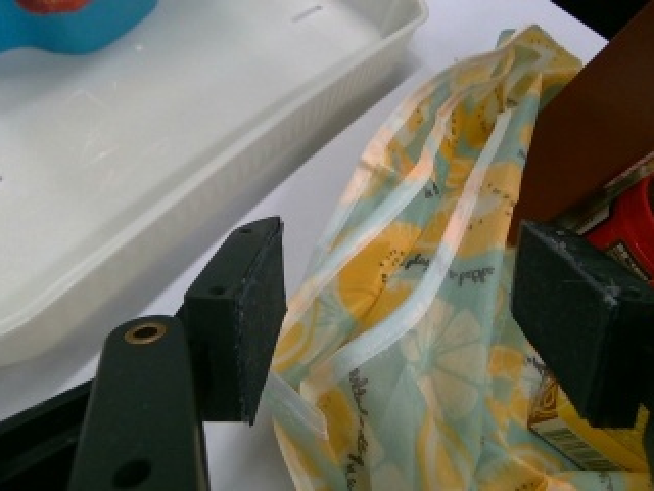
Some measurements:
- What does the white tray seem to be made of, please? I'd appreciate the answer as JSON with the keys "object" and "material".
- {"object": "white tray", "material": "plastic"}
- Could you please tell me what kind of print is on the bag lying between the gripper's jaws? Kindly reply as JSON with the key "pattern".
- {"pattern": "citrus fruit slices with handwriting-style text"}
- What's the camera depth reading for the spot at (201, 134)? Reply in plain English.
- About 22.7 cm from the camera.
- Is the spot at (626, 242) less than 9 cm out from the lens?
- No
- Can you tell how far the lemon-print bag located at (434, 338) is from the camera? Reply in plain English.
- Roughly 14.2 cm.
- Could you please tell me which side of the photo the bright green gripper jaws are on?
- Both sides, but they're black, not green.
